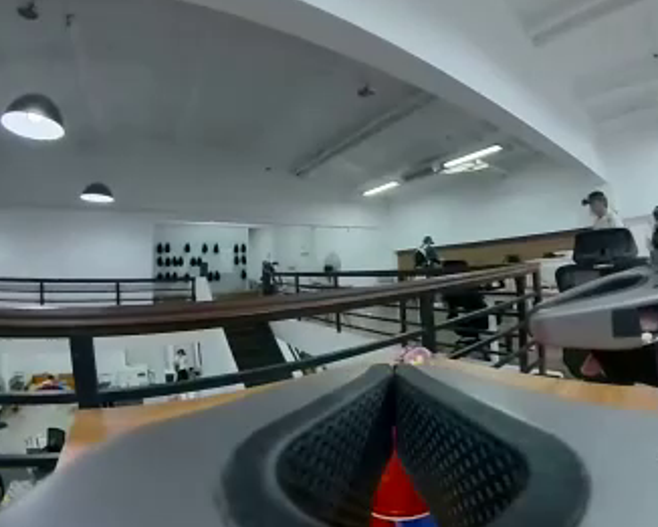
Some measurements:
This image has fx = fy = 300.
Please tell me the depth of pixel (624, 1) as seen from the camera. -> 137.3 cm
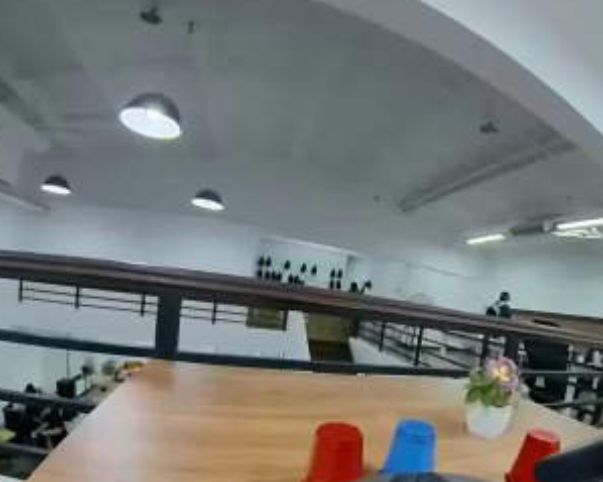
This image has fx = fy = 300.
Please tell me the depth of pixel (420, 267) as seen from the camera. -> 589.7 cm
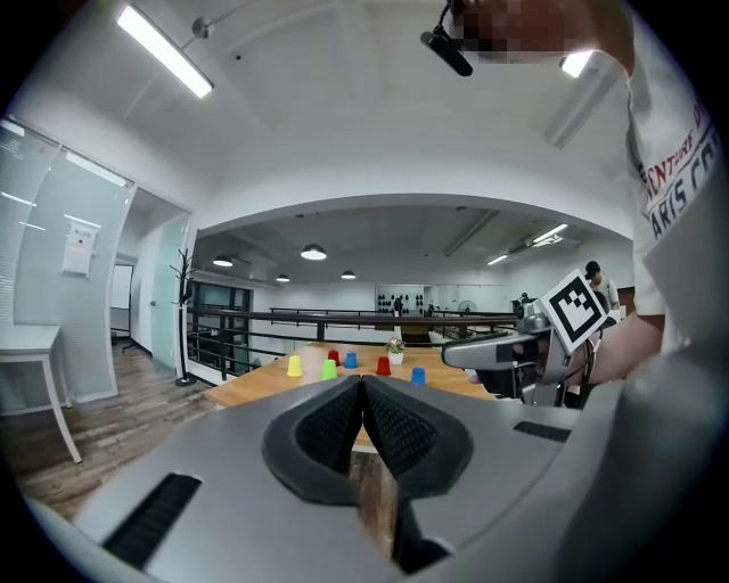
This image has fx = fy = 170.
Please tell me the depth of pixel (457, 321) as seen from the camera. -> 133.9 cm
